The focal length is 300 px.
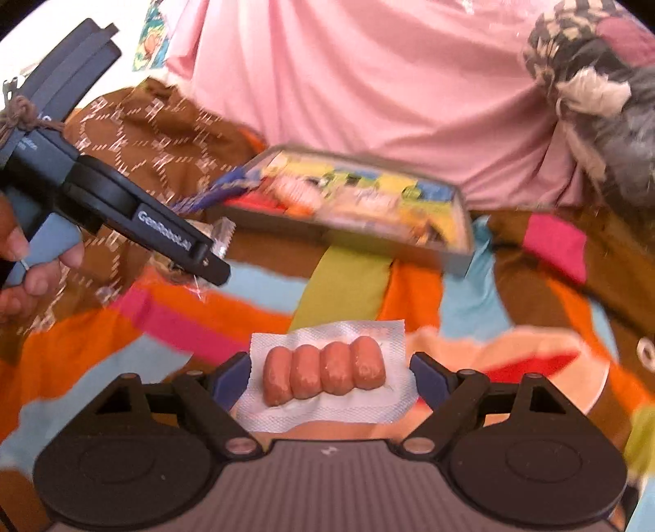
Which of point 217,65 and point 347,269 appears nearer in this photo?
point 347,269

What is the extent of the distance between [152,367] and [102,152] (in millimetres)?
372

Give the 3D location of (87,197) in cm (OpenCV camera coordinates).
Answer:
(-10.0, -3.6, 9.1)

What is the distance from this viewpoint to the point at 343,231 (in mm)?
334

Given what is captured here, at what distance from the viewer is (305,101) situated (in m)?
0.505

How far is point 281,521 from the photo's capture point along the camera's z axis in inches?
1.42

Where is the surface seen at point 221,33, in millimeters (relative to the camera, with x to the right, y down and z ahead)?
(-237, -542, 457)

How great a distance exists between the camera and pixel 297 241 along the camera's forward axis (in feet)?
1.174

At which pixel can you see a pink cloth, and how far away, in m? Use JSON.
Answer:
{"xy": [369, 82], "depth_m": 0.469}

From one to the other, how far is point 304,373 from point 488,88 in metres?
0.593

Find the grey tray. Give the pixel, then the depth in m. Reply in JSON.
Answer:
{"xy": [461, 262], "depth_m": 0.321}

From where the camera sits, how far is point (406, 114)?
18.63 inches

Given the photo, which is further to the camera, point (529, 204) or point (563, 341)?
point (529, 204)

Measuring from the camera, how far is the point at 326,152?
530 mm

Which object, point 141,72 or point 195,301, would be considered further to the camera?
point 141,72

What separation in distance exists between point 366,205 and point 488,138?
32.2 centimetres

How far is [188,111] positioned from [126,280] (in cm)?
32.9

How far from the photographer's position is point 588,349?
0.183 metres

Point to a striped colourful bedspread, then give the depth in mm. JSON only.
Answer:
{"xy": [344, 287], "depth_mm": 311}

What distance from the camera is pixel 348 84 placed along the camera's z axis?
483 millimetres
